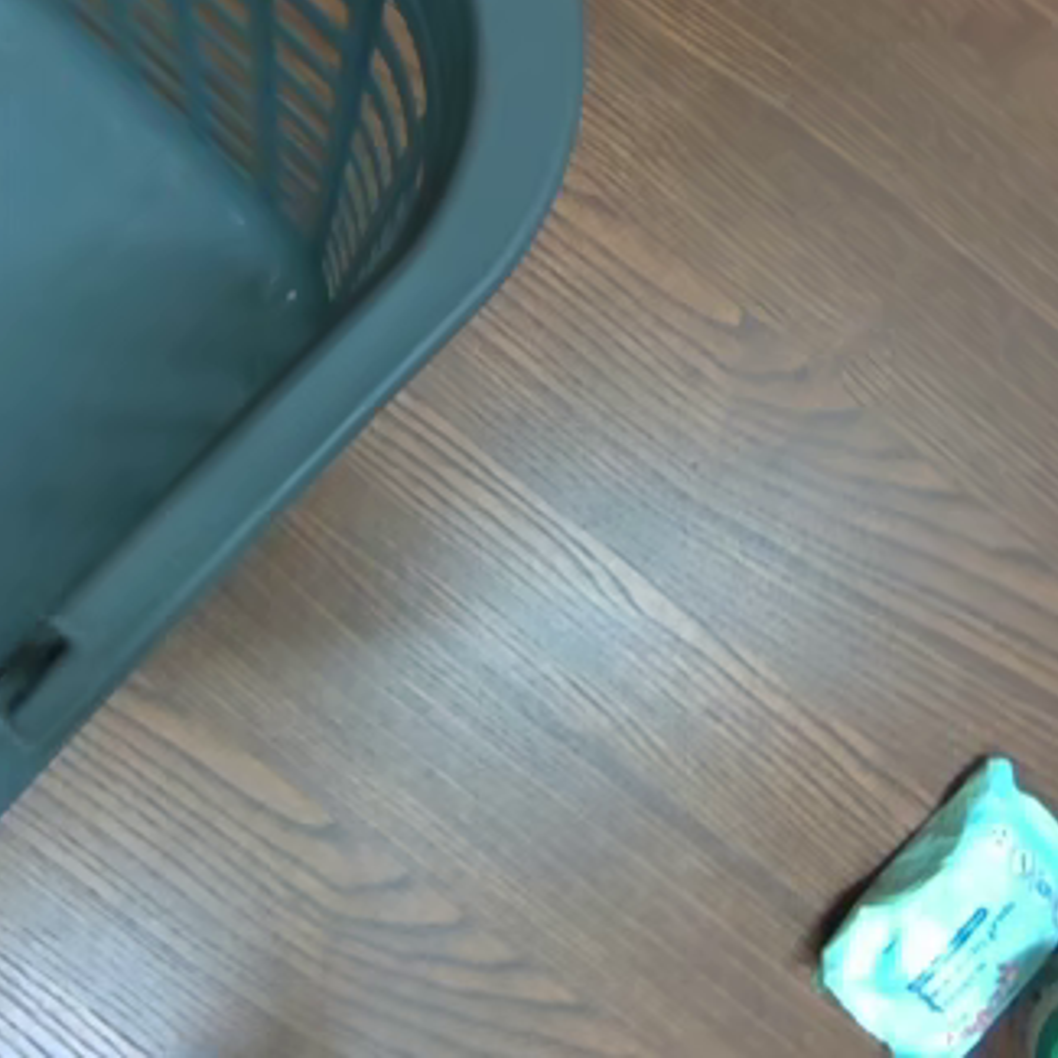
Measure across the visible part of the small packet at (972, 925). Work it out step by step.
True size ≈ 7.2 cm
Edge pixels: (896, 860), (1030, 974)
Size in the image = √((1030 - 896)² + (974 - 860)²) = 176 px
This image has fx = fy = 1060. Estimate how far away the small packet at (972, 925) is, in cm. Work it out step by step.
Depth = focal length · true size / size in the image = 1060 · 7.2 / 176 = 43.4 cm
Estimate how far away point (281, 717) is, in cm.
44.5
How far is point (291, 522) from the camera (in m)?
0.450
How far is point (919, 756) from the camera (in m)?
0.477
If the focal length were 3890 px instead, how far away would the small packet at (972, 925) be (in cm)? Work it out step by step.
Depth = focal length · true size / size in the image = 3890 · 7.2 / 176 = 159.1 cm
